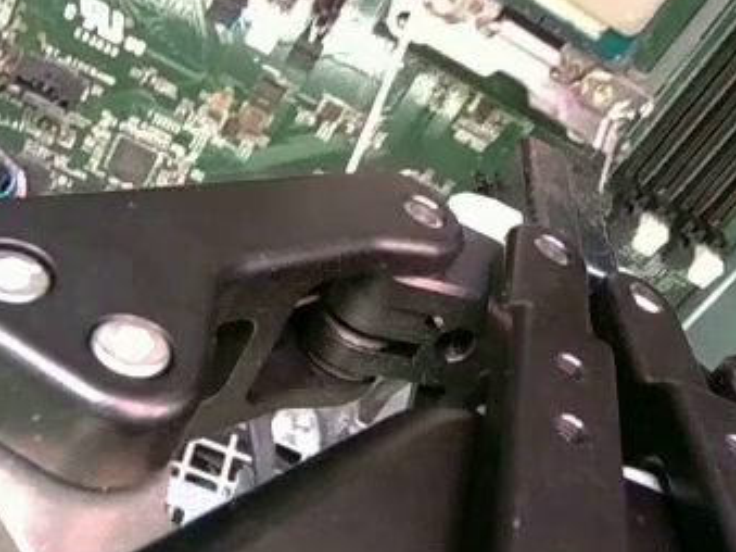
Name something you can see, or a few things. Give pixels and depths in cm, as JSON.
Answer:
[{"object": "metal-framed socket", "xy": [437, 11], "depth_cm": 20.8}]

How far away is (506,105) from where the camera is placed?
229 millimetres

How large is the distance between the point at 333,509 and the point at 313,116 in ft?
0.575

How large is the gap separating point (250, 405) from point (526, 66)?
0.453 feet

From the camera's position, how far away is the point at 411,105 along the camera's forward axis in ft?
0.755

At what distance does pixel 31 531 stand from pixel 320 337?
0.049 meters

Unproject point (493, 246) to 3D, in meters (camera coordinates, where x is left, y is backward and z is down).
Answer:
(-0.019, -0.127, -0.004)

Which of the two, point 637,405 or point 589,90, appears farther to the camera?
point 589,90

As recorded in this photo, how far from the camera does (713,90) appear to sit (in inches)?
8.56

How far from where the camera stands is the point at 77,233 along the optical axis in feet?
0.268

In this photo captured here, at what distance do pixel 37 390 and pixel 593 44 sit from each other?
177mm

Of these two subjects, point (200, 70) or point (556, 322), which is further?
point (200, 70)

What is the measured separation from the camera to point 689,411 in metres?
0.094

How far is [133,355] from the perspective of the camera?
72 mm

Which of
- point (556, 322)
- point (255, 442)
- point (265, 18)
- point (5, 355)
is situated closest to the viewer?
point (5, 355)

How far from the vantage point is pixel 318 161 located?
242mm

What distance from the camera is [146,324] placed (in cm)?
7.5

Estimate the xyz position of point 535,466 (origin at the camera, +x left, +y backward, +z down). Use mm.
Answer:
(-15, -74, 16)
